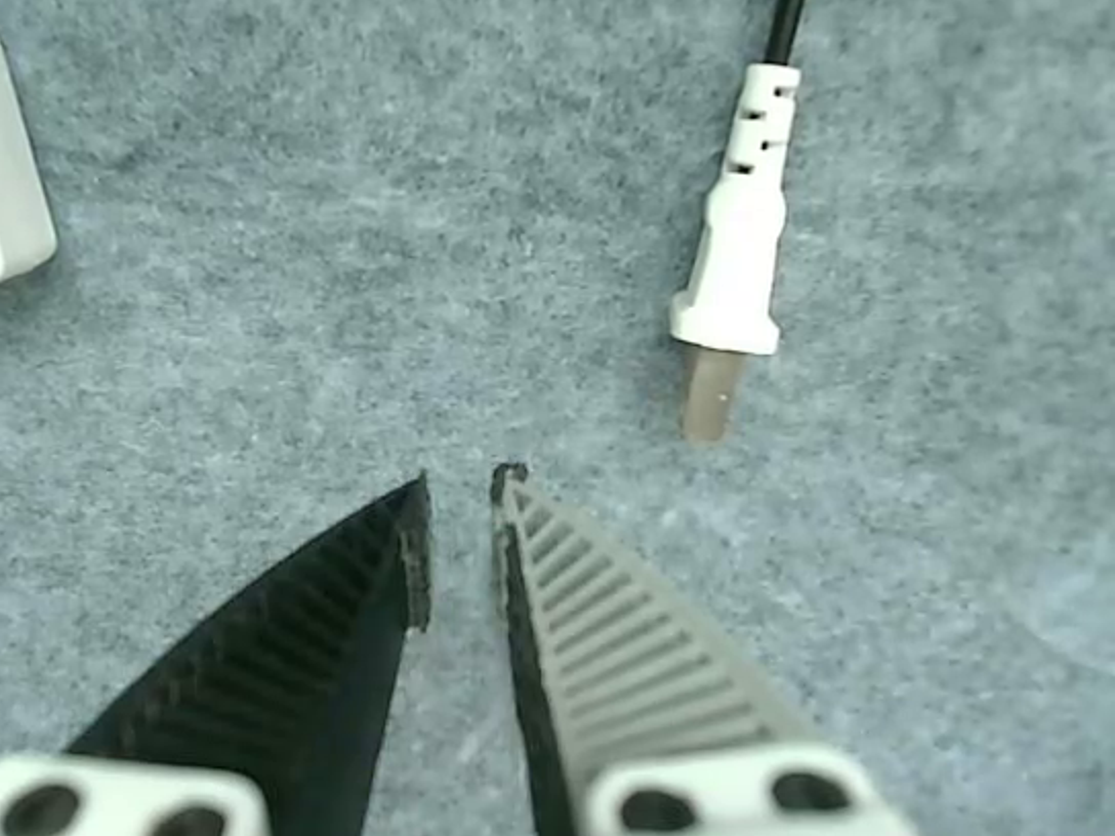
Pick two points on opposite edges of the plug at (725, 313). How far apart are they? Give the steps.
Real span ≈ 4.9 cm
Edge pixels: (716, 439), (743, 87)
Span in the image = √((743 − 716)² + (439 − 87)²) = 353 px
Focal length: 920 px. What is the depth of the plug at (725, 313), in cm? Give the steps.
Distance from the camera = focal length × real span / span in the image = 920 × 4.9 / 353 = 12.8 cm
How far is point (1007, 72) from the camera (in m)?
0.130
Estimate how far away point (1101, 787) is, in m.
0.180
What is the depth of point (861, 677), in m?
0.173
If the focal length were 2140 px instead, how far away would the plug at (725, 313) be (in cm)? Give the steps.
Distance from the camera = focal length × real span / span in the image = 2140 × 4.9 / 353 = 29.7 cm
